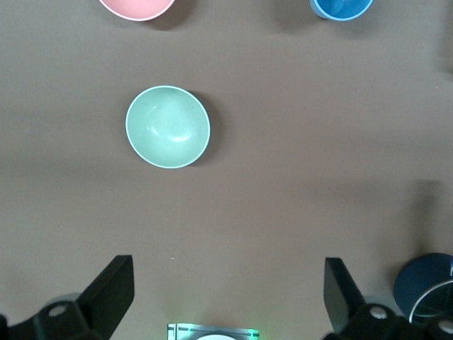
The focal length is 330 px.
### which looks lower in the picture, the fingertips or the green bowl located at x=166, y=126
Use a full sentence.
In the picture, the fingertips appear lower than the green bowl located at x=166, y=126.

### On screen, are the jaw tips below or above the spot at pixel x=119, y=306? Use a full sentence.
In the image, the jaw tips are above the spot at pixel x=119, y=306.

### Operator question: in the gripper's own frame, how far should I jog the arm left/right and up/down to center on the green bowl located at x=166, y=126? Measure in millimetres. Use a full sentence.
To line the gripper up with the green bowl located at x=166, y=126 in its own frame, it should move 137 mm to the left and 46 mm up.

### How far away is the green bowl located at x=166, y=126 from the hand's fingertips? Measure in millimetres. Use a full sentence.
Right now, the green bowl is 441 mm from the gripper tips.

